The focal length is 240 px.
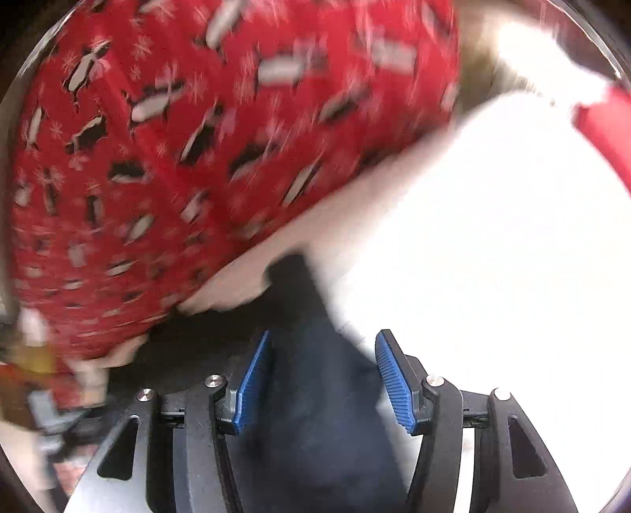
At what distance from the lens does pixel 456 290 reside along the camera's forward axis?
12.7cm

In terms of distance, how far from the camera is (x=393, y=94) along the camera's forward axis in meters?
0.168

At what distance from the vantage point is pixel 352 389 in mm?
124

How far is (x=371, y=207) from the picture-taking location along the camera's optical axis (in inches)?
7.35

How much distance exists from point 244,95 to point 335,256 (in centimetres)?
13.9

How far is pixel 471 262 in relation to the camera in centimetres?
12.8

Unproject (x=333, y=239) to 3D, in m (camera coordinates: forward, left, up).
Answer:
(0.195, -0.014, 0.013)

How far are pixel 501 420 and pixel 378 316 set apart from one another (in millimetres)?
103

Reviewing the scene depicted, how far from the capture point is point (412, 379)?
2.97 inches

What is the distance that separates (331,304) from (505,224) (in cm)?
13.4

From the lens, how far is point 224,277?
0.259 metres

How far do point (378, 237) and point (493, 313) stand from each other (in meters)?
0.093

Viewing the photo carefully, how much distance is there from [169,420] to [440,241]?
0.170 m

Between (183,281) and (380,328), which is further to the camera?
(183,281)

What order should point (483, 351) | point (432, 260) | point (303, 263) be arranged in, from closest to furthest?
point (483, 351) → point (432, 260) → point (303, 263)

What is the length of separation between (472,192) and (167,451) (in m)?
0.214

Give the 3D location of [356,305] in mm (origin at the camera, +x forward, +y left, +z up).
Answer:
(156, -27, -32)

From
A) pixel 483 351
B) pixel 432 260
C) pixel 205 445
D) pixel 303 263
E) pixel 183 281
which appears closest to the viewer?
pixel 205 445

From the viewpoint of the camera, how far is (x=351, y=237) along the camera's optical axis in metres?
0.185

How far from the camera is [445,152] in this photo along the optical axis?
0.532ft

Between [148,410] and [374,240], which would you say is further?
[374,240]

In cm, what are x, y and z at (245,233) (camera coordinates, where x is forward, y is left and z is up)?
(24.4, 7.2, 2.4)
